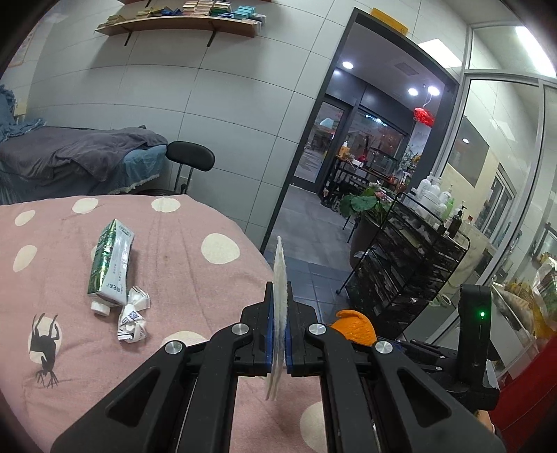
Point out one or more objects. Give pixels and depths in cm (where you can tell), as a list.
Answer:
- white face mask [279, 303]
- green carton [111, 264]: 20.2 cm

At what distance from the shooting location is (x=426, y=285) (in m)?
0.950

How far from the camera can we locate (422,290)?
96.2cm

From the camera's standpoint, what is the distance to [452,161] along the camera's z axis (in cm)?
117.1

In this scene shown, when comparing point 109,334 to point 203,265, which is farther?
point 203,265

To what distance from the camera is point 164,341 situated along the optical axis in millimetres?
219

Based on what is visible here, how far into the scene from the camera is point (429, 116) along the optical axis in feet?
6.828

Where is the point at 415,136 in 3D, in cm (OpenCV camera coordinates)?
(300.7, -217.1, 368.0)

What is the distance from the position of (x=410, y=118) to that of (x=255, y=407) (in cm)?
538.2

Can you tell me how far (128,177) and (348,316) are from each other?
88.6 centimetres

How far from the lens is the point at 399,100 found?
11.229 ft

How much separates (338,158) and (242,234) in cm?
407.3

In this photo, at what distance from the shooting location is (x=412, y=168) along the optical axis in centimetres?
364.9

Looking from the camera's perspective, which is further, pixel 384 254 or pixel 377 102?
pixel 377 102

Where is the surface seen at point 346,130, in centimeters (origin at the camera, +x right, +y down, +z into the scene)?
(136.6, -212.5, 386.6)

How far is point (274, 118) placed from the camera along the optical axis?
3.603ft

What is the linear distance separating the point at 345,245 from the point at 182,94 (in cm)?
246.8

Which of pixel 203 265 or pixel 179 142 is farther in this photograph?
pixel 179 142
